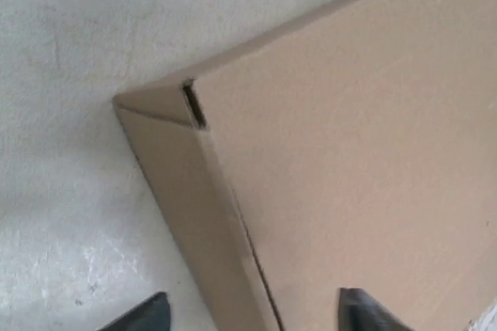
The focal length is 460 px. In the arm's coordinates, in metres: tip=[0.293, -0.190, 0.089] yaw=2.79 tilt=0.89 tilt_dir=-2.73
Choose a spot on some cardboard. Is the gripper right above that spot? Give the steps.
Cardboard: pixel (336, 148)
Where the gripper would land: (145, 236)
Gap right in the image ≈ 0.054 m
Gap up in the image ≈ 0.041 m
Image right, in the arm's axes = (cos(yaw), sin(yaw)) = (cos(2.79), sin(2.79)) = (-0.939, 0.344)
Image up, in the arm's axes = (-sin(yaw), cos(yaw)) = (-0.344, -0.939)
Move = gap right × image right + gap up × image up = 0.054 × (-0.939, 0.344) + 0.041 × (-0.344, -0.939) = (-0.065, -0.020) m
Target = tip + move = (0.293, -0.190) + (-0.065, -0.020) = (0.228, -0.210) m
Distance to move = √((-0.065)² + (-0.020)²) = 0.068 m
Lined up (within 0.02 m)? 0.068 ≥ 0.02, so no
